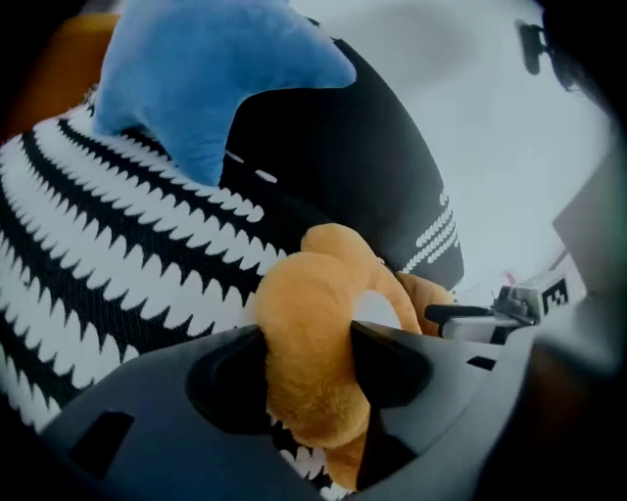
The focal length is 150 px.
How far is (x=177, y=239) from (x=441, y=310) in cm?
32.8

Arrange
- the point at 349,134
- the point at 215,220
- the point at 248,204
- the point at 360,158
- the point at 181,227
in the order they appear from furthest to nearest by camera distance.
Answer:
1. the point at 360,158
2. the point at 349,134
3. the point at 248,204
4. the point at 215,220
5. the point at 181,227

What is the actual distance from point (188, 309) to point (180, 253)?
48 millimetres

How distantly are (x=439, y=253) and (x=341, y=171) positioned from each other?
0.472 metres

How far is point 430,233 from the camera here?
0.371 m

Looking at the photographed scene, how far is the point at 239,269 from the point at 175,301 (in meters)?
0.061

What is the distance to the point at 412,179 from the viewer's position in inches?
10.81

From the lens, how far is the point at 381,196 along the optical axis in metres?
0.296

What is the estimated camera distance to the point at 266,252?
164 millimetres

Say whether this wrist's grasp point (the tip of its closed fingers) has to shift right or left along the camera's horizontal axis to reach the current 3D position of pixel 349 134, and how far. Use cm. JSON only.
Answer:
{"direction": "right", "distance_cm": 6.2}

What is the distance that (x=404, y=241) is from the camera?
379mm

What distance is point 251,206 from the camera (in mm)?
192

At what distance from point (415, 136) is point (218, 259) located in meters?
0.407

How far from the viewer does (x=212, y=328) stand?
0.089m

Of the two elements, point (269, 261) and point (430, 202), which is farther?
point (430, 202)

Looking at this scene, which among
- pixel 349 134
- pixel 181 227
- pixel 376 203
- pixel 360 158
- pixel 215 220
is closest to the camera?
pixel 181 227

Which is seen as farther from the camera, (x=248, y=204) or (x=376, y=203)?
(x=376, y=203)

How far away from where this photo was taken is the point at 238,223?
16.1cm

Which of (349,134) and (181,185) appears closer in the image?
(181,185)

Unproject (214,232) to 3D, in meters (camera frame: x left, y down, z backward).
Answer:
(0.096, -0.019, -0.134)

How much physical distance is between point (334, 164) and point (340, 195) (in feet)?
0.206

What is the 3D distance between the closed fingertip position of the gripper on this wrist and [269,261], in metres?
0.082

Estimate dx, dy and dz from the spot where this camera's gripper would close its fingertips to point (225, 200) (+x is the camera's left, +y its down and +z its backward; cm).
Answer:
(11.3, -11.8, -5.7)

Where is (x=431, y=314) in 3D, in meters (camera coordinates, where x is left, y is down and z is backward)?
(-0.178, 0.093, -0.169)

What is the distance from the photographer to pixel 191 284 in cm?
9.6

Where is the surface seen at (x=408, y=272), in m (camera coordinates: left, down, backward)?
(-0.350, 0.077, -0.464)
